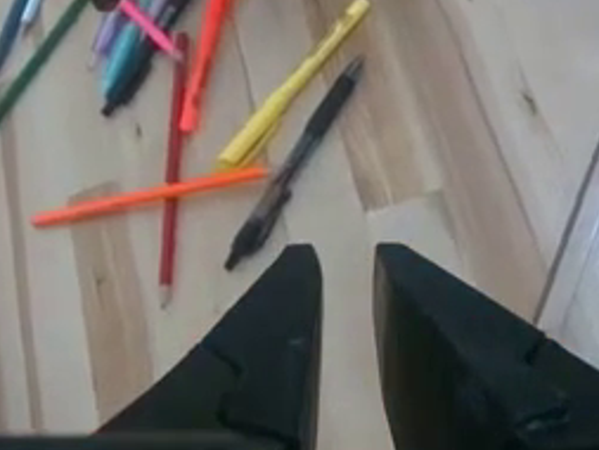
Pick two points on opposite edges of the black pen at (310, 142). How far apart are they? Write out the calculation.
Physical size ≈ 14.0 cm
Edges: (231, 268), (363, 60)
Apparent size = √((363 - 231)² + (268 - 60)²) = 246 px
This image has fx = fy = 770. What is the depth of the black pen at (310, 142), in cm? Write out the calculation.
Distance = focal length × physical size / apparent size = 770 × 14.0 / 246 = 43.8 cm
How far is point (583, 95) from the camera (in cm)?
39.8
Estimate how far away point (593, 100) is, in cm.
39.6
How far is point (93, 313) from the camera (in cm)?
44.9
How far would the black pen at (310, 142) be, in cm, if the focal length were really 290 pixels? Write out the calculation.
Distance = focal length × physical size / apparent size = 290 × 14.0 / 246 = 16.5 cm
